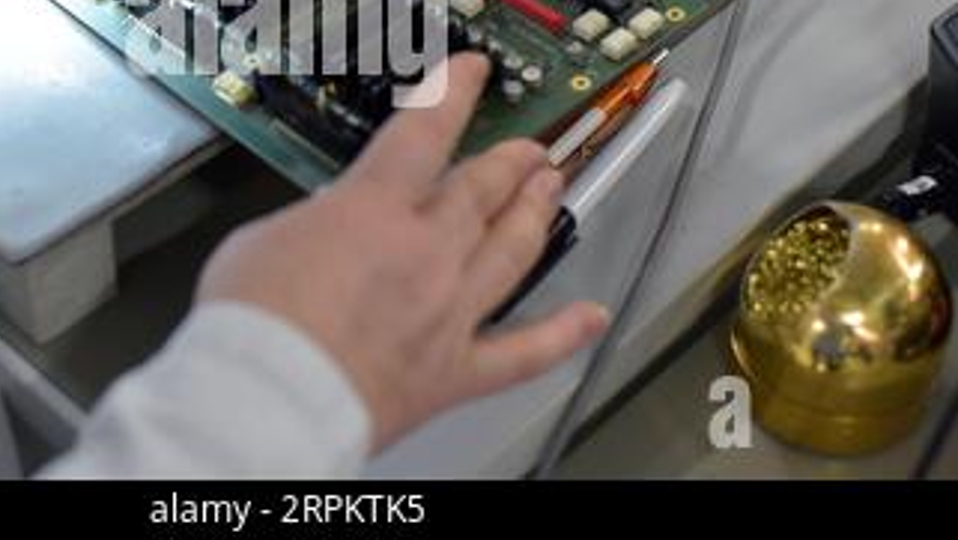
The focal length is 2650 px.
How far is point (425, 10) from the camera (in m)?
1.021
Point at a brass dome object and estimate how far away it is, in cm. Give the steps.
Position in the image: (843, 329)
Opposite edges: (831, 451), (852, 207)
Apparent size = sqrt((852 - 831)**2 + (451 - 207)**2) = 245 px
True size ~ 8.8 cm
Distance = focal length * true size / apparent size = 2650 * 8.8 / 245 = 95.2 cm
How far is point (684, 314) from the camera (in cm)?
99.4
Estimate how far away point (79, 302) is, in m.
1.002
